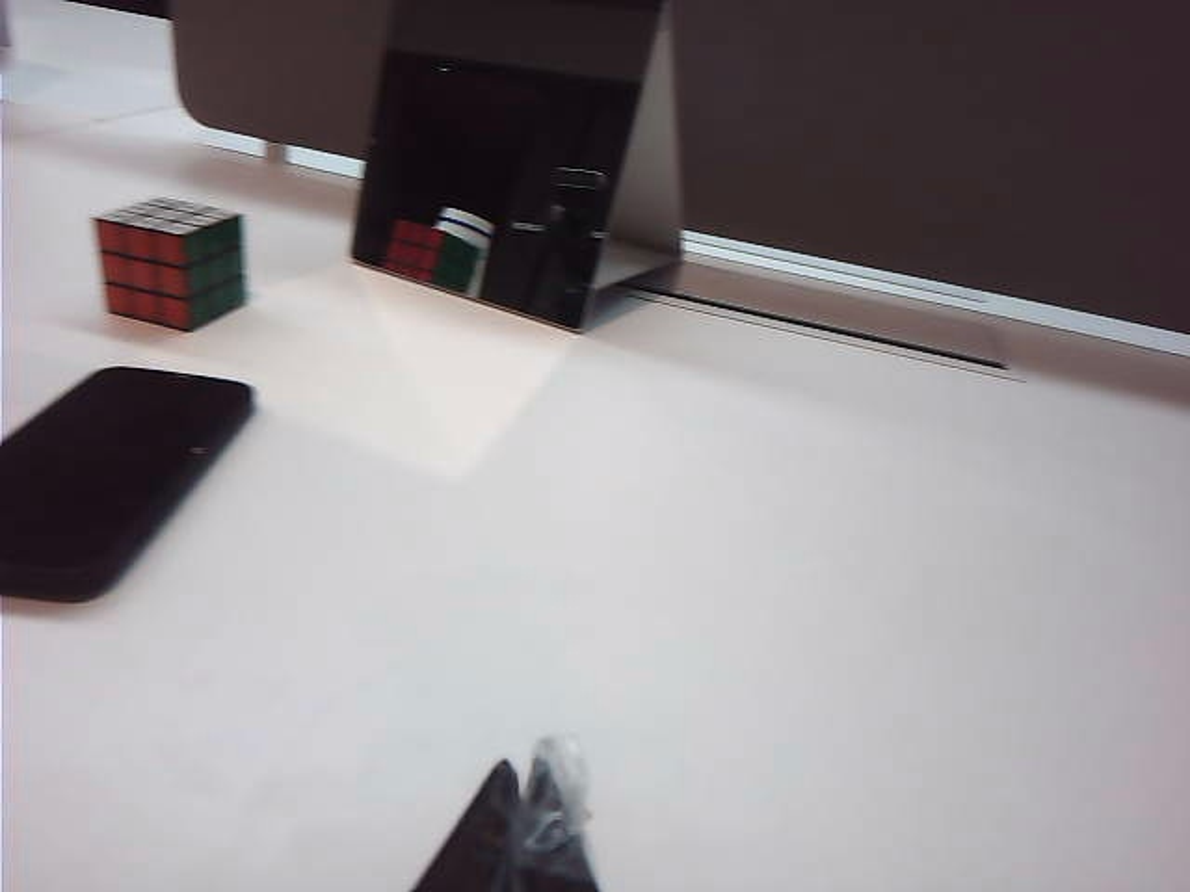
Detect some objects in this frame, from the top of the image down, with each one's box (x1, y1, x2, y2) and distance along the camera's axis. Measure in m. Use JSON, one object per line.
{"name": "black tablet", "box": [353, 0, 660, 329], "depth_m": 0.582}
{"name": "rubik's cube", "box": [97, 199, 245, 331], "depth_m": 0.475}
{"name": "rubik's cube", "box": [383, 219, 482, 292], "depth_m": 0.614}
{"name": "black smartphone", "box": [0, 368, 253, 602], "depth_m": 0.346}

